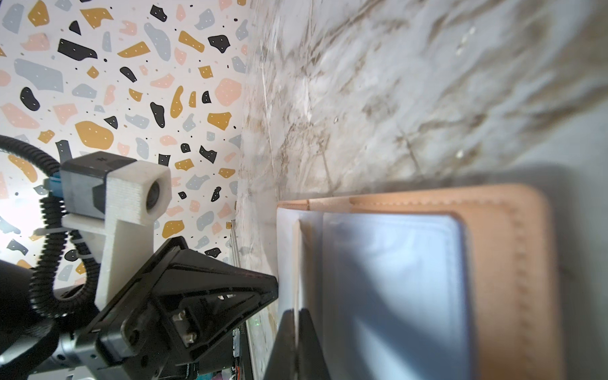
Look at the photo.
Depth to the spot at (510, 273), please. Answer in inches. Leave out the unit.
1.8
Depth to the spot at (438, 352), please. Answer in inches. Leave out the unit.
2.2
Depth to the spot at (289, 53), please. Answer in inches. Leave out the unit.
7.7
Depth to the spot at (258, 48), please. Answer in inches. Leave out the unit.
13.1
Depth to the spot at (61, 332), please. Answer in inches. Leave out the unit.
5.5
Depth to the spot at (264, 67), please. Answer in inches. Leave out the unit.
11.4
